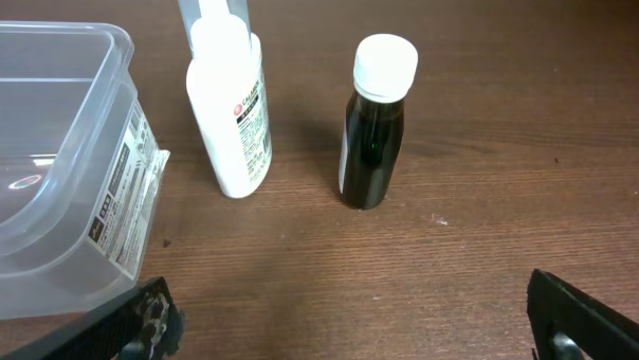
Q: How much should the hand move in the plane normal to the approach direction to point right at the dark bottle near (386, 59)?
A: right by 24mm; up by 51mm
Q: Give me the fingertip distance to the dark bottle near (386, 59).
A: 113mm
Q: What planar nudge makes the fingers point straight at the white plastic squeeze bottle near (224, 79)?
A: left by 55mm; up by 42mm
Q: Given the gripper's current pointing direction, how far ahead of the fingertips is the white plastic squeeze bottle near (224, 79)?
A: 99mm
